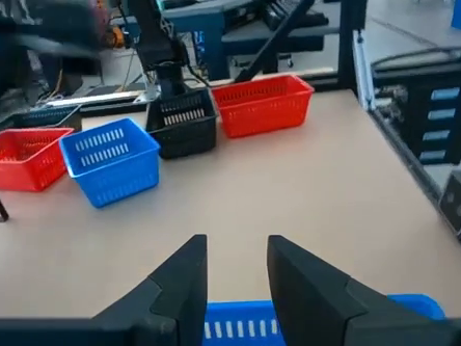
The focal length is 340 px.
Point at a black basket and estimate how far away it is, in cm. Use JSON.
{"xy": [182, 114], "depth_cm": 63.1}
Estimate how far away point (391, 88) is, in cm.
65.9
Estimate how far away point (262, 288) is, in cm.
29.0
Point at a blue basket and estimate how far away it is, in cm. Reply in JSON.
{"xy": [111, 152], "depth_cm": 54.1}
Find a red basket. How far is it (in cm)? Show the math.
Location: (263, 104)
Edge pixels: (220, 113), (310, 96)
Span in the image = √((310 − 220)² + (113 − 96)²) = 92 px
Physical span ≈ 14.5 cm
Depth = focal length × physical span / span in the image = 340 × 14.5 / 92 = 53.6 cm
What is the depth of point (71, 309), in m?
0.302
